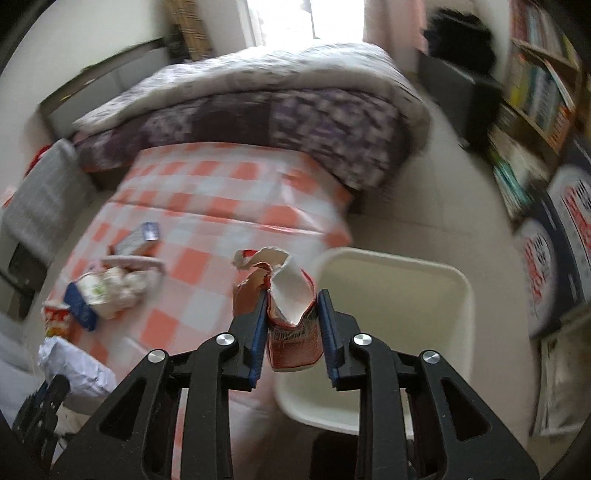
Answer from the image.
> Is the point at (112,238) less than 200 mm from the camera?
Nope
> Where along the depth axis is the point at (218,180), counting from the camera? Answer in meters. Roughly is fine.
0.43 m
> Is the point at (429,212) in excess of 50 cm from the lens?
Yep
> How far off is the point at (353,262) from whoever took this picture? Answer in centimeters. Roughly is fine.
30 cm
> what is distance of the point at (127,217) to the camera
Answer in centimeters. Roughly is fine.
42 cm
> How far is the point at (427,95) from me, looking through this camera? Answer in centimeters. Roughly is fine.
135 cm
